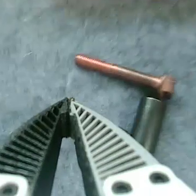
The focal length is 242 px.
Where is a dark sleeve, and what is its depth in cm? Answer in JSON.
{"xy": [147, 121], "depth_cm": 15.0}
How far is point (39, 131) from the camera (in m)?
0.103
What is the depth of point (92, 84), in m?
0.181
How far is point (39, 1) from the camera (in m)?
0.224
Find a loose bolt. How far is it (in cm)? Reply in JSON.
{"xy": [122, 73], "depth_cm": 17.2}
